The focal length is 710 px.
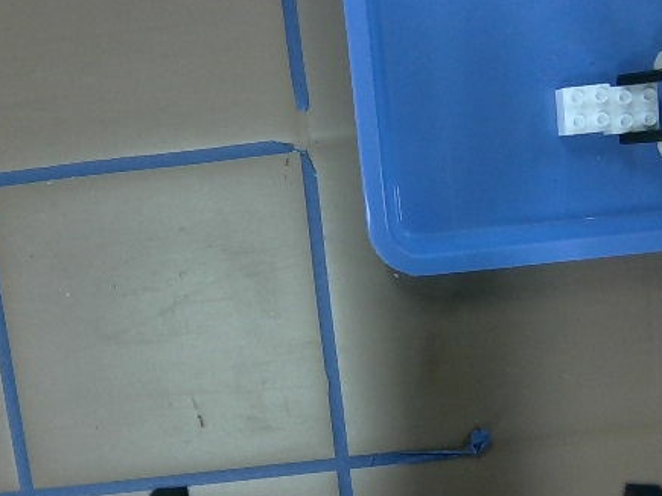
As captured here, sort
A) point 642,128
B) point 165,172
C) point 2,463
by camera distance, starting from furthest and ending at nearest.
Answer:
point 2,463, point 165,172, point 642,128

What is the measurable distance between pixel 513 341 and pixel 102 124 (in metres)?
0.337

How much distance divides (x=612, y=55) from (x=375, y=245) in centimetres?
21.4

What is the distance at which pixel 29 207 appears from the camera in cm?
51.9

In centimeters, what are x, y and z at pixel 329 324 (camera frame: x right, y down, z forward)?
(-0.1, 5.7, 52.1)

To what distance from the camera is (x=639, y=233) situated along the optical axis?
1.566 feet

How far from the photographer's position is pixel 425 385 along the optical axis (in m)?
0.524

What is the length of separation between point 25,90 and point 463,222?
0.327 meters

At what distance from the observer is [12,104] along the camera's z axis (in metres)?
0.510

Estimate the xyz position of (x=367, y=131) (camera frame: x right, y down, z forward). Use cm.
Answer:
(2.4, -7.8, 47.0)

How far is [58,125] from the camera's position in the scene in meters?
0.511

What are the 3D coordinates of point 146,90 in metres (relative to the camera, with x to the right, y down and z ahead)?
(-0.131, -0.112, 0.505)

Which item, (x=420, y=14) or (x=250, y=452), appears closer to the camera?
(x=420, y=14)

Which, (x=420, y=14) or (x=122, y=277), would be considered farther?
(x=122, y=277)

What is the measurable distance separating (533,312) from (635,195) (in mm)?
111

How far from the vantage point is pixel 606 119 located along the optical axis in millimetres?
474

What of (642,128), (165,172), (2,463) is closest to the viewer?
(642,128)

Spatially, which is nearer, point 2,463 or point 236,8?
point 236,8

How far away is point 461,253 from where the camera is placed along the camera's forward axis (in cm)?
48.5

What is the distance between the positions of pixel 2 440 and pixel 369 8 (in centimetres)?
41.6

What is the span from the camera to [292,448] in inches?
21.03

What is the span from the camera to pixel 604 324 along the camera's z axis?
512 millimetres

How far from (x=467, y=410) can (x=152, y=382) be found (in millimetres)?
236
